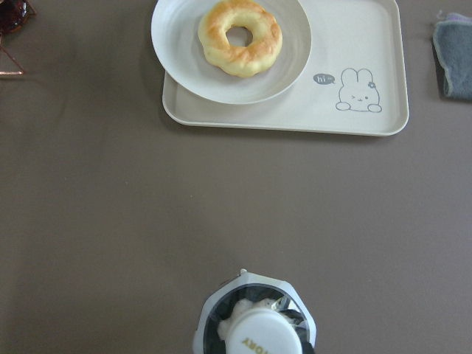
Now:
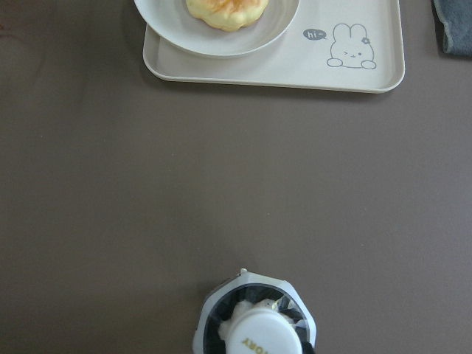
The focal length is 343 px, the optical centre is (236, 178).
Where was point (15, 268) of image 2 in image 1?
[44, 310]
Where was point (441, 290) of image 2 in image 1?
[444, 325]
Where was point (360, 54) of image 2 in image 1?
[366, 97]
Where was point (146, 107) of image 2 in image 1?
[166, 151]
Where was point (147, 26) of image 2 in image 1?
[166, 72]
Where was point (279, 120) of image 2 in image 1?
[292, 163]
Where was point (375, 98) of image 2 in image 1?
[380, 140]
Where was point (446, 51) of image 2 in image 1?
[447, 94]
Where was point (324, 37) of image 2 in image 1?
[333, 81]
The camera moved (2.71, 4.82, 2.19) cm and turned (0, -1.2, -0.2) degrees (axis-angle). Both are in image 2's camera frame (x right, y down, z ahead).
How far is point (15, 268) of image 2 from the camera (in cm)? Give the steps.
Match in image 1: (44, 310)
Lens distortion: small
Without the rotation = (44, 310) rotated by (0, 1.2, 0.2) degrees = (53, 308)
Parallax in y = 308 - 268 = 40 px
Pixels from centre = 308 - 178 = 130 px
Depth = (focal length * move down - pixels from centre * move ahead) / parallax = (343 * 4.82 - 130 * 2.19) / 40 = (1653.26 - 284.7) / 40 = 1368.56 / 40 = 34.2 cm
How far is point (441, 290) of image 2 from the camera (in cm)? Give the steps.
Match in image 1: (444, 325)
Lens distortion: small
Without the rotation = (444, 325) rotated by (0, 1.2, 0.2) degrees = (453, 328)
Parallax in y = 328 - 290 = 38 px
Pixels from centre = 328 - 178 = 150 px
Depth = (focal length * move down - pixels from centre * move ahead) / parallax = (343 * 4.82 - 150 * 2.19) / 38 = (1653.26 - 328.5) / 38 = 1324.76 / 38 = 34.9 cm
